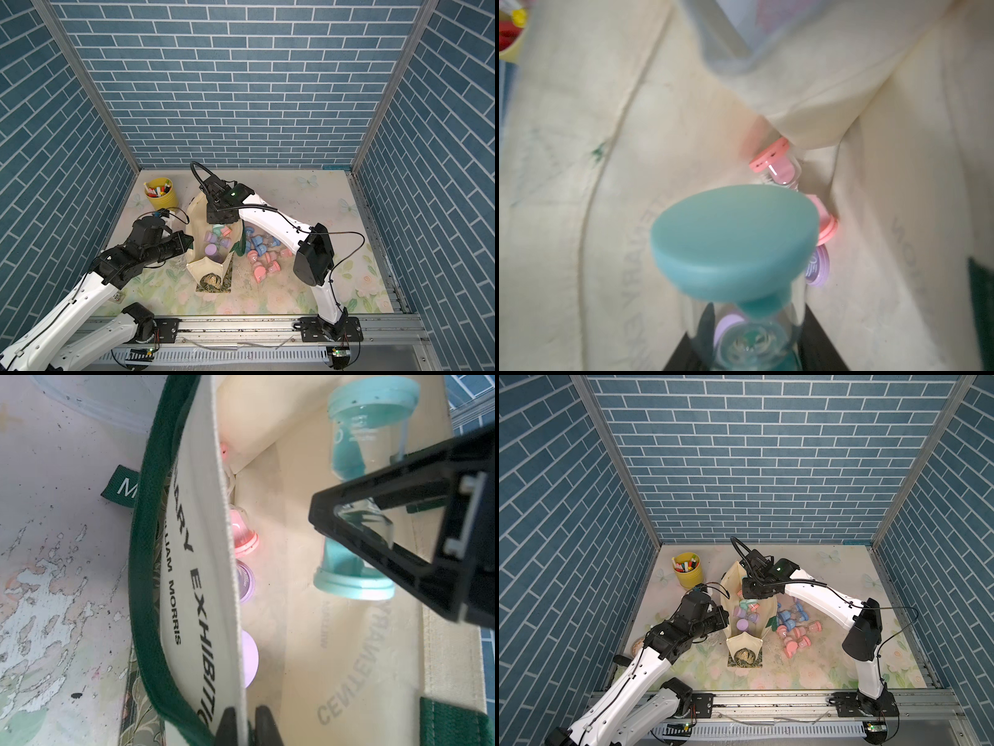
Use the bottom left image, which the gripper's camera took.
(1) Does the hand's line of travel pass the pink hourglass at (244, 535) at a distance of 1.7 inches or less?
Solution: yes
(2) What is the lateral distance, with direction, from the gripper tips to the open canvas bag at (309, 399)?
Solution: 1.6 inches right
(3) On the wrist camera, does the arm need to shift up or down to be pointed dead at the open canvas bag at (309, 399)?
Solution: up
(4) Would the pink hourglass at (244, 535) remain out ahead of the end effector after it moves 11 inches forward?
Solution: no
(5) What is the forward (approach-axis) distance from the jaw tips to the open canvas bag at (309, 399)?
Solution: 5.8 inches
